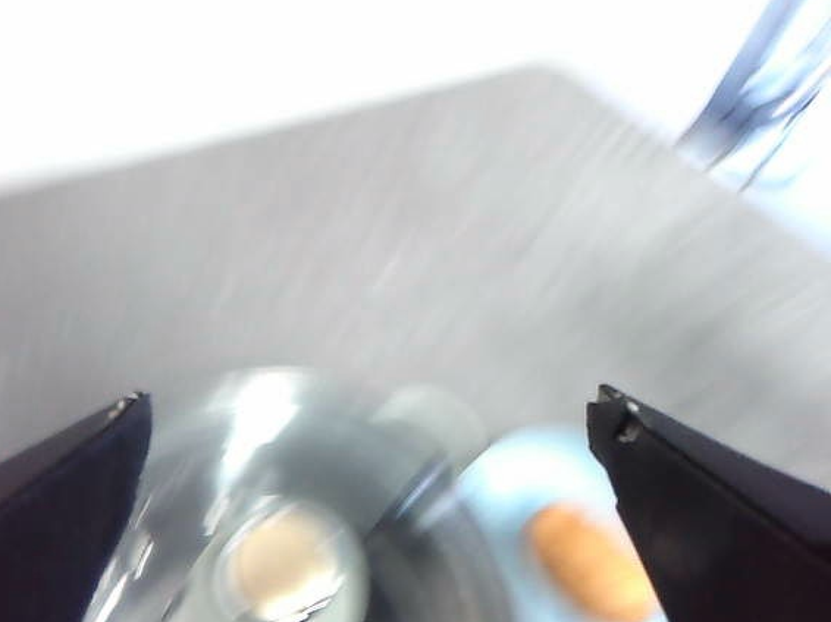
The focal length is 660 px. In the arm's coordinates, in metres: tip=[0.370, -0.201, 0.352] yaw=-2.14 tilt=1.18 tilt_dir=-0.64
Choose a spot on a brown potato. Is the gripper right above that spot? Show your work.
Brown potato: at (588, 561)
Spot straight below the gripper: below the image
Offset right in the image ≈ 0.183 m
Offset up in the image ≈ 0.109 m
Image right, in the arm's axes = (cos(yaw), sin(yaw)) = (cos(-2.14), sin(-2.14)) = (-0.539, -0.842)
Image up, in the arm's axes = (-sin(yaw), cos(yaw)) = (0.842, -0.539)
Move = offset right * image right + offset up * image up = 0.183 * (-0.539, -0.842) + 0.109 * (0.842, -0.539) = (-0.007, -0.213) m
Goal = tip + move = (0.370, -0.201) + (-0.007, -0.213) = (0.363, -0.414) m
Length of the move = sqrt((-0.007)^2 + (-0.213)^2) = 0.213 m
Lined up (within 0.02 m)? 0.213 >= 0.02, so no
